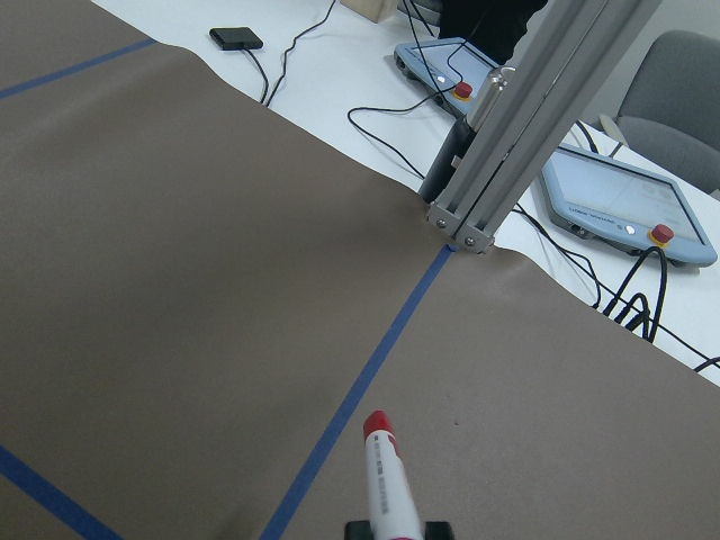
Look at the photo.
Prompt: quick q: the point at [173, 327] farther from cam than the point at [518, 312]?
Response: no

Prompt: quick q: the point at [23, 215] farther from cam than the point at [177, 41]?
Response: no

Prompt: quick q: the point at [606, 455] farther from cam than the point at [197, 406]?
Response: yes

Prompt: The point at [552, 344] — depth? Roughly is fine.
Response: That's 47 cm.

